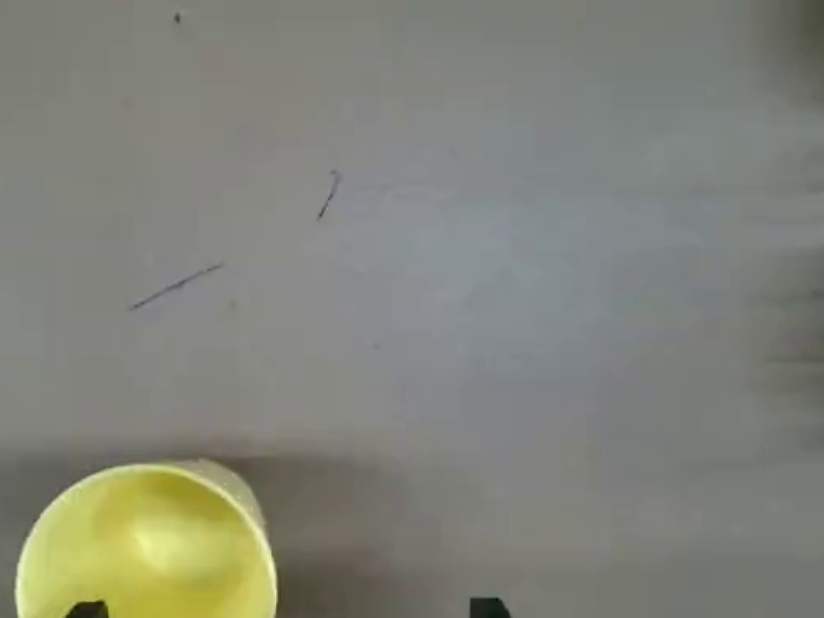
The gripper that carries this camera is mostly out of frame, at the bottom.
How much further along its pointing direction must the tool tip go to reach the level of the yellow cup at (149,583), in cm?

roughly 9.0 centimeters

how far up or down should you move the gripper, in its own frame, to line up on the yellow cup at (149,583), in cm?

down by 3.5 centimeters

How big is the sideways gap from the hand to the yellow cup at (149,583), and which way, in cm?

left by 6.4 centimeters

